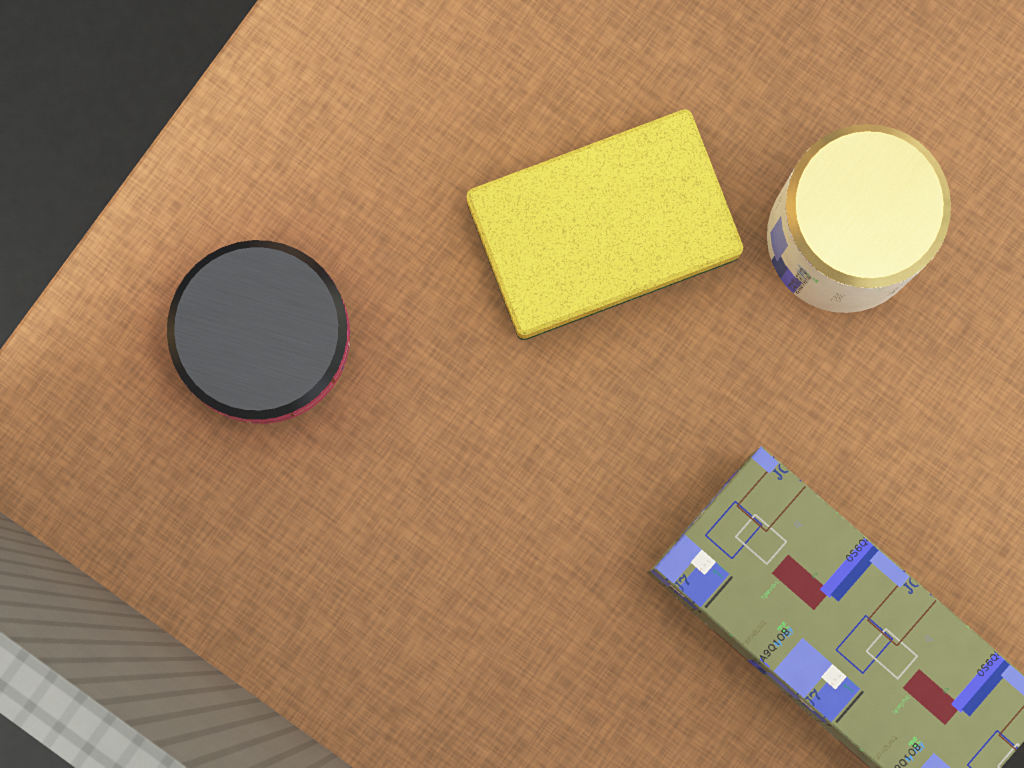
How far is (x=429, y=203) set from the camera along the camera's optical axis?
1.500 metres

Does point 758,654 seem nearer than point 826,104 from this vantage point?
Yes

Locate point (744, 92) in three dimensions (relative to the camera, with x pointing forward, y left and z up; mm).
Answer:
(1505, -112, 141)

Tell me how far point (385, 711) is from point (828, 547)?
229 mm

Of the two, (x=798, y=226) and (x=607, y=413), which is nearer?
(x=798, y=226)

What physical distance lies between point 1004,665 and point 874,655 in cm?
5.9

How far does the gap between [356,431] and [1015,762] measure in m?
0.848

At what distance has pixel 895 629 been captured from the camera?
1.412 metres

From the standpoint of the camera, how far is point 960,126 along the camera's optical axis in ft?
4.934

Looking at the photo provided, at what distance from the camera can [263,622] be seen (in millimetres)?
1483

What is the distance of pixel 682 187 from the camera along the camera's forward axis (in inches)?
58.03

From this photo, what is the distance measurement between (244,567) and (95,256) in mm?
166

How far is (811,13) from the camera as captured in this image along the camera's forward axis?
59.39 inches

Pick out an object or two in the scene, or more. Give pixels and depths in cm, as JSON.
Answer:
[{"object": "sponge", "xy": [604, 224], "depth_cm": 147.2}]

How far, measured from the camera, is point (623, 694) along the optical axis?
148.0 cm

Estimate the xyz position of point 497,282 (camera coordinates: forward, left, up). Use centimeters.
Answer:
(148.8, 0.7, 4.9)

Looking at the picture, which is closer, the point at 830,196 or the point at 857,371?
the point at 830,196

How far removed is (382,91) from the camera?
1.505 metres
